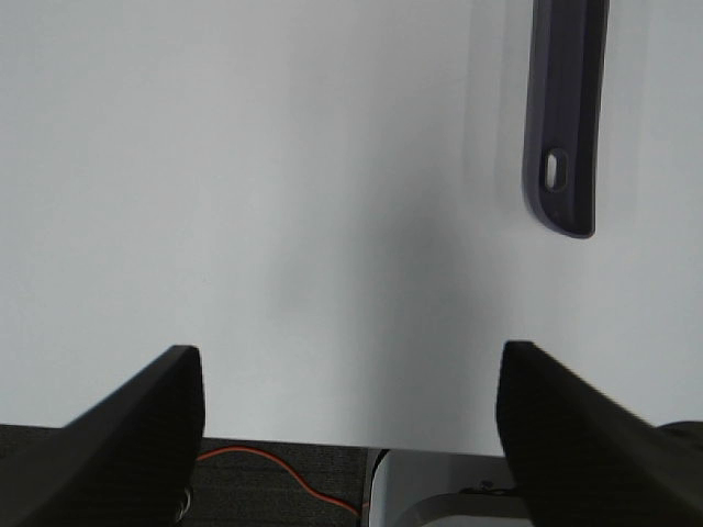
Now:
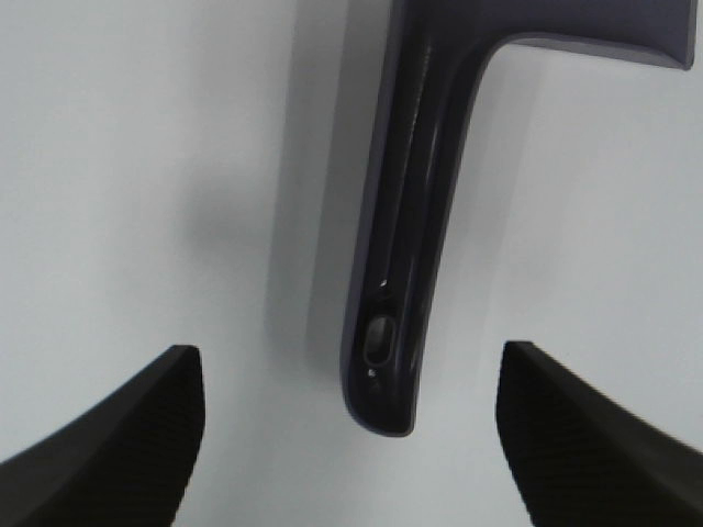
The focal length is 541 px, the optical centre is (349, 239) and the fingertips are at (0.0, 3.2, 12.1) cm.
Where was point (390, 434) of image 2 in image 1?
[575, 235]
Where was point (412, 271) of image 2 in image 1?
[577, 122]
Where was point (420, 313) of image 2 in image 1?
[588, 151]
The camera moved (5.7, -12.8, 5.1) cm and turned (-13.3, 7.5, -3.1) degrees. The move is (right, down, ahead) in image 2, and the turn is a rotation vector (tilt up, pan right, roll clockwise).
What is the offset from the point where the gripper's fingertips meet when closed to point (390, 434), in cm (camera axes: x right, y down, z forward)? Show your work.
Same point in image 1: (575, 235)
Lens distortion: small
With the camera's turn undone = (575, 235) rotated by (13.3, -7.5, 3.1) degrees = (503, 120)
Shift in y = 120 - 434 = -314 px
Pixels from centre = 120 - 239 = -119 px
Depth = (focal length * move down - pixels from centre * move ahead) / shift = (541 * (-12.8) - (-119) * 5.1) / (-314) = (-6924.8 - (-606.9)) / (-314) = -6317.9 / (-314) = 20.1 cm
Right of the camera = (x - centre x) * depth / focal length = (390 - 349) * 20.1 / 541 = 1.5 cm
Down from the camera = (y - centre y) * depth / focal length = (434 - 239) * 20.1 / 541 = 7.2 cm
From the fingertips = (right, down, depth) - fingertips = (1.5, 7.2, 20.1) - (0.0, 3.2, 12.1) = (1.5, 4.0, 8.0) cm
Is that point where the fingertips would close? no
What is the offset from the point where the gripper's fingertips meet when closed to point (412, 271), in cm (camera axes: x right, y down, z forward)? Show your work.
Same point in image 1: (577, 122)
Lens distortion: small
With the camera's turn undone = (577, 122) rotated by (13.3, -7.5, 3.1) degrees = (521, 2)
Shift in y = 2 - 271 = -269 px
Pixels from centre = 2 - 239 = -237 px
Depth = (focal length * move down - pixels from centre * move ahead) / shift = (541 * (-12.8) - (-237) * 5.1) / (-269) = (-6924.8 - (-1208.7)) / (-269) = -5716.1 / (-269) = 21.2 cm
Right of the camera = (x - centre x) * depth / focal length = (412 - 349) * 21.2 / 541 = 2.5 cm
Down from the camera = (y - centre y) * depth / focal length = (271 - 239) * 21.2 / 541 = 1.3 cm
From the fingertips = (right, down, depth) - fingertips = (2.5, 1.3, 21.2) - (0.0, 3.2, 12.1) = (2.5, -1.9, 9.1) cm
Is that point where the fingertips would close? no
